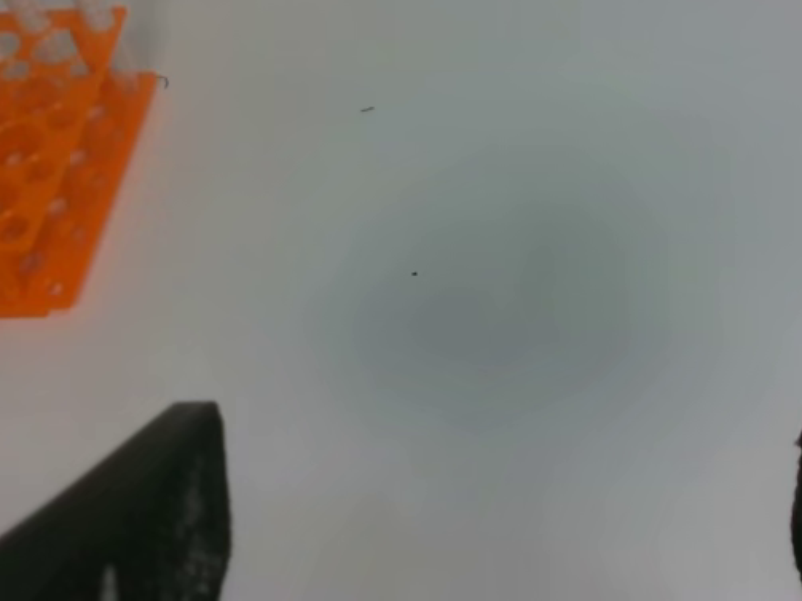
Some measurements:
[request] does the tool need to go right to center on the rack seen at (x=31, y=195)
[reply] no
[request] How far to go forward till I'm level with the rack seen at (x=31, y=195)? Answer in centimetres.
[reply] 32.3 cm
